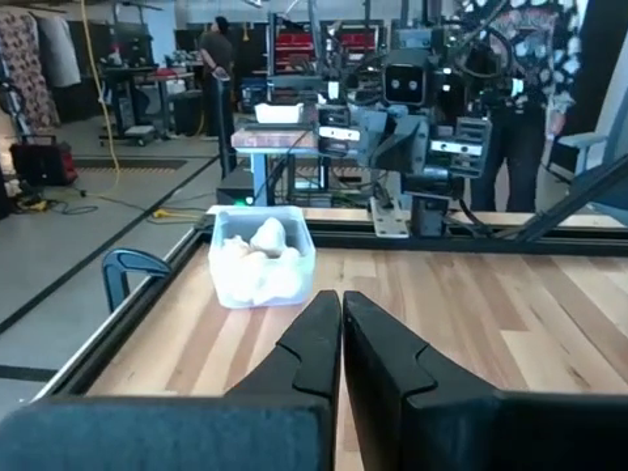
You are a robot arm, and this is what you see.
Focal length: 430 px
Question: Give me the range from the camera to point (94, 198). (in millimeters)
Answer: 3635 mm

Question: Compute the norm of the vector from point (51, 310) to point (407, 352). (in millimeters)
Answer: 2417 mm

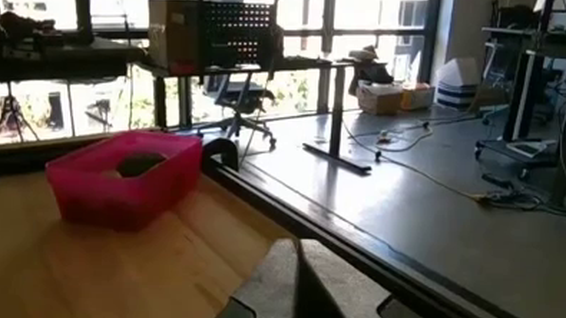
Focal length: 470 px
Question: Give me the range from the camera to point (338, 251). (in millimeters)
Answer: 469 mm

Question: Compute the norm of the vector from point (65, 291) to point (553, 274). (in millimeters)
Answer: 2313 mm

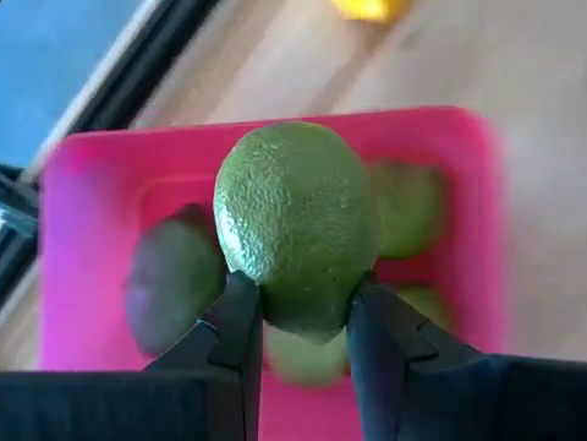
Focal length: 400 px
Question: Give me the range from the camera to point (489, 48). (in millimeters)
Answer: 212 mm

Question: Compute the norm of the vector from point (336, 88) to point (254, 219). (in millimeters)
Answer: 150 mm

